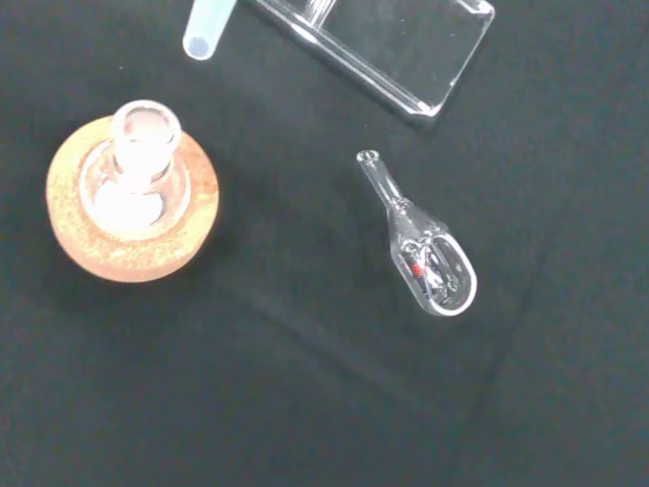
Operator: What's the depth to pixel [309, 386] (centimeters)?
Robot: 37.6
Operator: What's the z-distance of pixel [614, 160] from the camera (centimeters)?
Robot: 48.0
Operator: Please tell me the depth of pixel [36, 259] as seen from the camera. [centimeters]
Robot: 35.0
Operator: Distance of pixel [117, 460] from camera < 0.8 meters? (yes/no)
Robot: yes
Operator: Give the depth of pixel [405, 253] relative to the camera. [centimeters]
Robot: 39.8
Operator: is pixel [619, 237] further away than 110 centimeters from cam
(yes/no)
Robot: no
